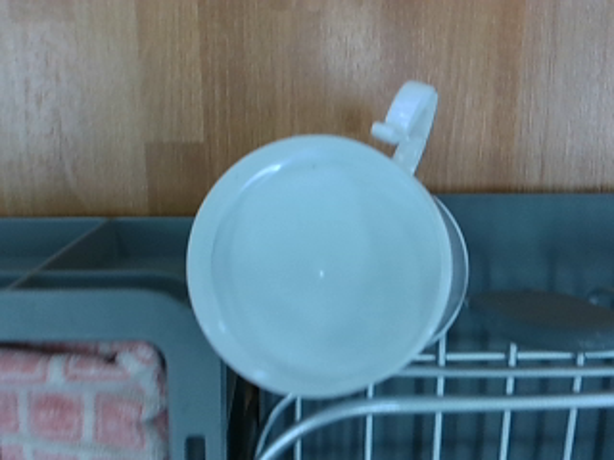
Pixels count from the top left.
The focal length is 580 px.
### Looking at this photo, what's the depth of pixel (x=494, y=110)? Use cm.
27.9 centimetres

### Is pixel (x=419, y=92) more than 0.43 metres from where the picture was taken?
no

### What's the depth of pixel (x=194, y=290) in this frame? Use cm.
14.8 centimetres

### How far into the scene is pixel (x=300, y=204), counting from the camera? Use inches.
5.9 inches

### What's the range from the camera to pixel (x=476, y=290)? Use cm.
27.6 centimetres

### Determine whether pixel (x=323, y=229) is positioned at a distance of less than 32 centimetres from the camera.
yes

